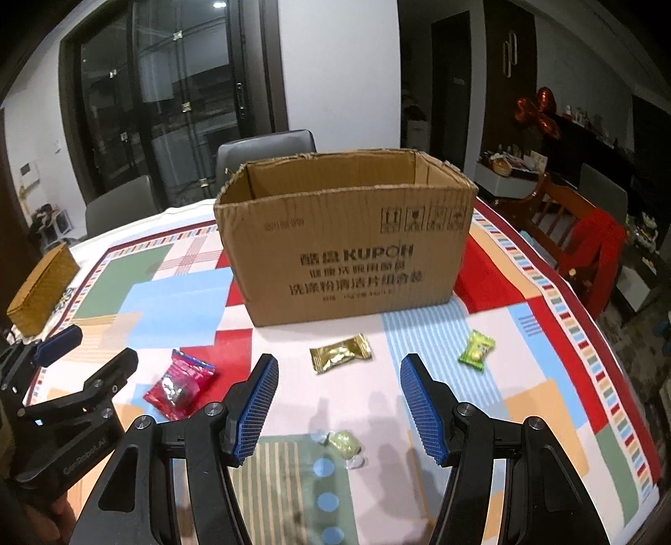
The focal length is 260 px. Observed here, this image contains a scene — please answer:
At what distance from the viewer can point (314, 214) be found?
0.652 ft

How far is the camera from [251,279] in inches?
9.28

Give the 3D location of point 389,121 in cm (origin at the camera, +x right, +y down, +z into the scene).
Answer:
(27.3, -90.2, 116.8)

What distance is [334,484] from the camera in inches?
6.51

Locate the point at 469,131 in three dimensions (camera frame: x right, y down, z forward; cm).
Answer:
(134.7, -163.9, 207.1)

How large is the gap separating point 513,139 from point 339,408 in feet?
9.350

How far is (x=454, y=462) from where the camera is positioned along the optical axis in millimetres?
62

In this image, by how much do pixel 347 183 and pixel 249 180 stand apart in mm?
130

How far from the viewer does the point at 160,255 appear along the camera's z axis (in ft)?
1.437

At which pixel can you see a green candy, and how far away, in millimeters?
(476, 350), 234 millimeters

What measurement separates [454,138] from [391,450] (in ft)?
10.541

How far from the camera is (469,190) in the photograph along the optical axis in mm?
196

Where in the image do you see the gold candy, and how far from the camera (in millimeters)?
[341, 352], 252 millimeters

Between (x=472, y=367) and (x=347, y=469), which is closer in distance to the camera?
(x=347, y=469)

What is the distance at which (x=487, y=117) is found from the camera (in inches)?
67.83

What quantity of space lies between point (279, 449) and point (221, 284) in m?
0.251

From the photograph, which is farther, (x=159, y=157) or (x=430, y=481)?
(x=159, y=157)

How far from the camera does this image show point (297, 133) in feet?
2.643
